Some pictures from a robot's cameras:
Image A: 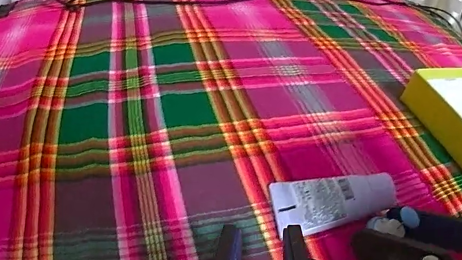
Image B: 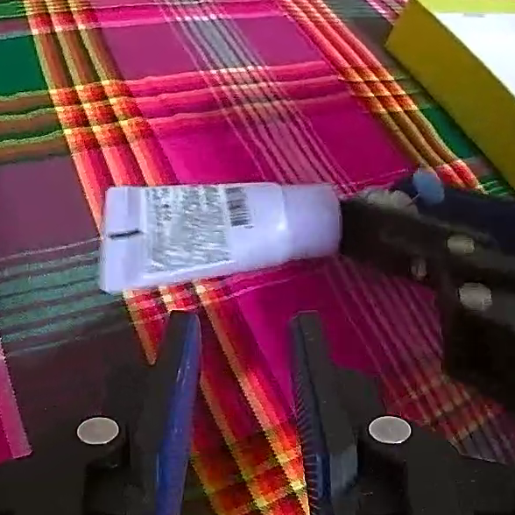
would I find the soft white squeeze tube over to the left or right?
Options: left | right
left
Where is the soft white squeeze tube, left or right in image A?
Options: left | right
right
